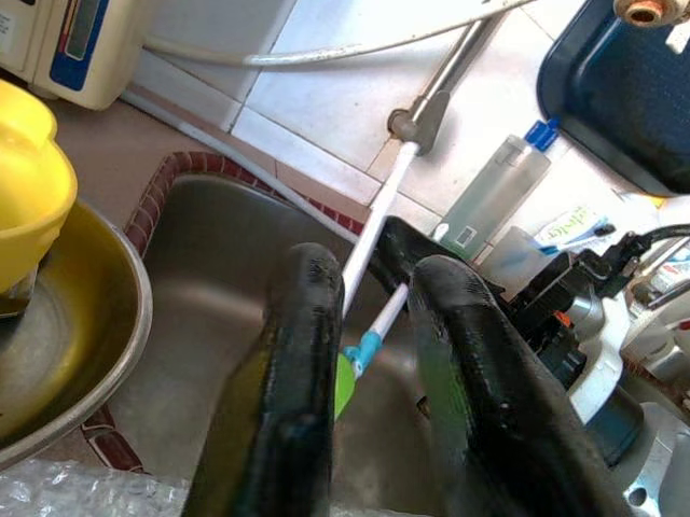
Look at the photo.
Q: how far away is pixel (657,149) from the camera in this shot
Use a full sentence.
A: The scene depth at pixel (657,149) is 0.487 m.
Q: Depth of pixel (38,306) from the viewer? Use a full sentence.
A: In camera coordinates, pixel (38,306) has a depth of 0.185 m.
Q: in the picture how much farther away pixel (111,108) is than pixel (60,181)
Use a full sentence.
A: The depth of pixel (111,108) exceeds that of pixel (60,181) by 0.190 m.
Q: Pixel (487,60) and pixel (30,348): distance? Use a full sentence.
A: distance from pixel (487,60) to pixel (30,348) is roughly 0.505 m
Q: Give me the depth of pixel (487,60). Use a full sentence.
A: By my estimate, pixel (487,60) is 0.493 m from the camera.
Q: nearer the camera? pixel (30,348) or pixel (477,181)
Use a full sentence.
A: Depth-wise, of pixel (30,348) and pixel (477,181), the nearer is pixel (30,348).
